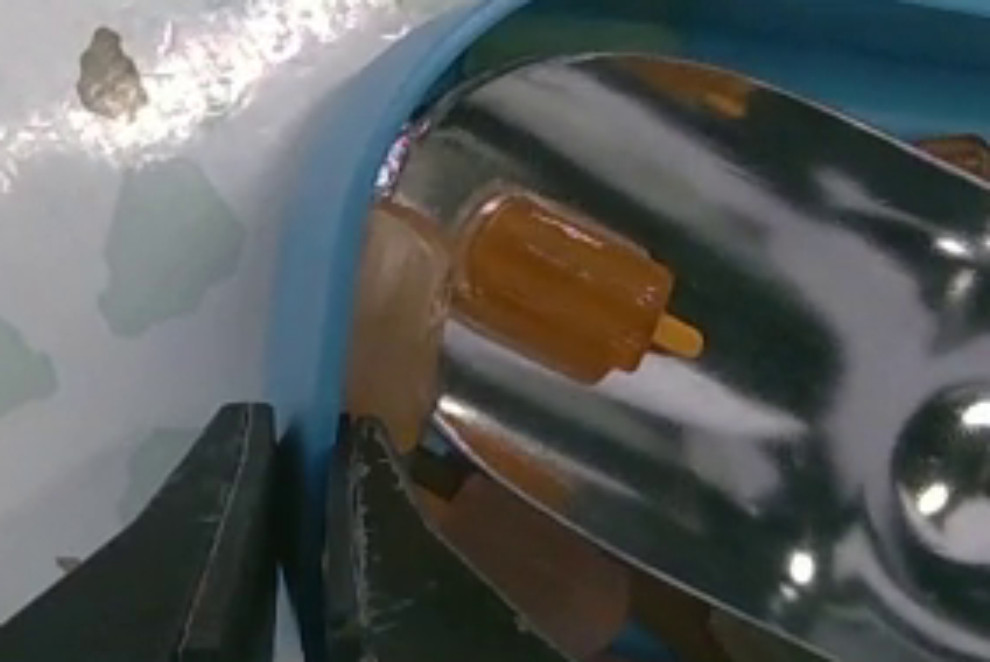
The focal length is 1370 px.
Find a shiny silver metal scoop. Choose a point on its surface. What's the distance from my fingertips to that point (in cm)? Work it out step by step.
Where the fingertips would meet: pixel (307, 440), depth ≈ 14.8 cm
Shiny silver metal scoop: pixel (844, 474), depth ≈ 17.5 cm
Ahead = object depth - fingertip depth = 17.5 - 14.8 = 2.7 cm
Right of the fingertips ≈ 6.7 cm
Down from the fingertips ≈ 0.9 cm
Total distance = √(ahead² + right² + down²) = √(2.7² + 6.7² + 0.9²) = 7.3 cm
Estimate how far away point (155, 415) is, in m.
0.181
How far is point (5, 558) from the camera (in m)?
0.176
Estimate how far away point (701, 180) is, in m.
0.172
